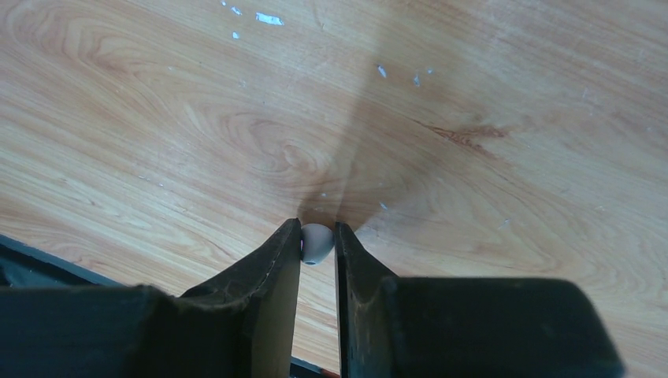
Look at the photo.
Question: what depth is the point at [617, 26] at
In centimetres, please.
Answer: 8.4 centimetres.

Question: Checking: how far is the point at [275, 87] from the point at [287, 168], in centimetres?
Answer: 3.4 centimetres.

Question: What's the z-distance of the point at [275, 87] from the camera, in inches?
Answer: 4.6 inches.

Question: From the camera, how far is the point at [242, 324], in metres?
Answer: 0.051 metres.

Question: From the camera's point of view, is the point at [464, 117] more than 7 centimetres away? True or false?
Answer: True.

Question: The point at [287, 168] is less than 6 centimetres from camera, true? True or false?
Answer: False.

